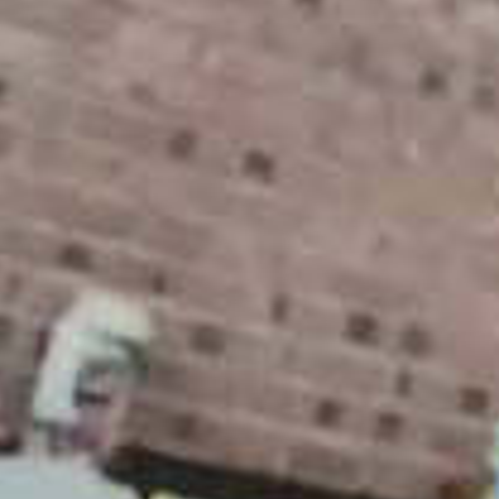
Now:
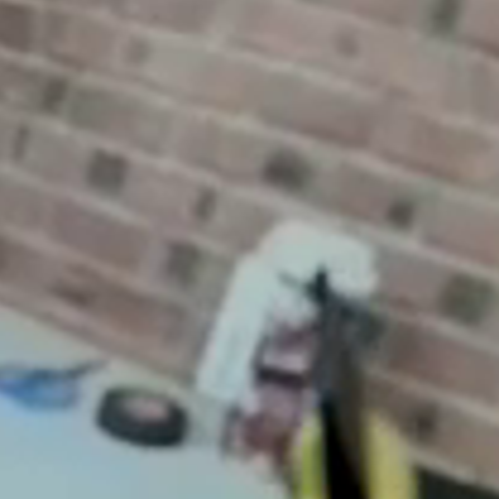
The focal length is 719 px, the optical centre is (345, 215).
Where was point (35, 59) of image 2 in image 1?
out of view
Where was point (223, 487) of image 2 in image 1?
[60, 476]
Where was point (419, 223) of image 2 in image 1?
[172, 289]
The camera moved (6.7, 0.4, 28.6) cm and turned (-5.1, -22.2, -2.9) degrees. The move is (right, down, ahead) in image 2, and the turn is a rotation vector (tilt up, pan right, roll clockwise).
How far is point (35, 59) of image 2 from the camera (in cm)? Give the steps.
Match in image 1: out of view, so can't triangulate
Depth by eye ≈ 67.4 cm
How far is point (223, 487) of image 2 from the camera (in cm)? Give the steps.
Match in image 1: (60, 476)
Lens distortion: too large to triangulate
Depth by eye ≈ 48.2 cm
